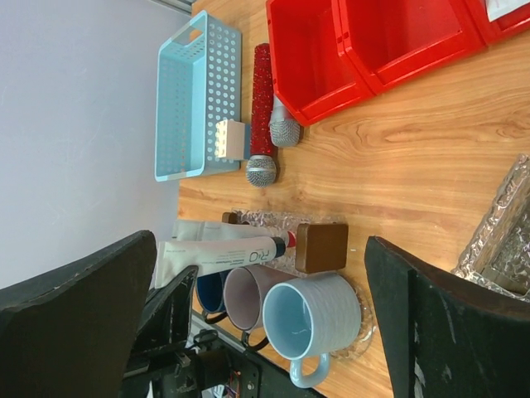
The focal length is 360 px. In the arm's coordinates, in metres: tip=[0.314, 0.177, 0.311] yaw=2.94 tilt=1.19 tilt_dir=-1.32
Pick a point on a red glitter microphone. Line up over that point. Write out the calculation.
Red glitter microphone: at (260, 163)
Going straight down, the gripper lands at: (497, 236)
Offset right in the image ≈ -0.310 m
Offset up in the image ≈ 0.116 m
Image right, in the arm's axes = (cos(yaw), sin(yaw)) = (cos(2.94), sin(2.94)) = (-0.980, 0.200)
Image up, in the arm's axes = (-sin(yaw), cos(yaw)) = (-0.200, -0.980)
Move = offset right × image right + offset up × image up = -0.310 × (-0.980, 0.200) + 0.116 × (-0.200, -0.980) = (0.281, -0.176) m
New position = tip + move = (0.314, 0.177) + (0.281, -0.176) = (0.595, 0.001) m
Length of the move = √(0.281² + (-0.176)²) = 0.332 m
Lined up to begin with (within 0.02 m)? 0.332 ≥ 0.02, so no
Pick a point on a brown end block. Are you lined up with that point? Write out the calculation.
Brown end block: at (321, 238)
Going straight down, the gripper lands at: (497, 236)
Offset right in the image ≈ -0.182 m
Offset up in the image ≈ 0.000 m
Image right, in the arm's axes = (cos(yaw), sin(yaw)) = (cos(2.94), sin(2.94)) = (-0.980, 0.200)
Image up, in the arm's axes = (-sin(yaw), cos(yaw)) = (-0.200, -0.980)
Move = offset right × image right + offset up × image up = -0.182 × (-0.980, 0.200) + 0.000 × (-0.200, -0.980) = (0.178, -0.036) m
New position = tip + move = (0.314, 0.177) + (0.178, -0.036) = (0.492, 0.141) m
Length of the move = √(0.178² + (-0.036)²) = 0.182 m
Lined up (within 0.02 m)? 0.182 ≥ 0.02, so no
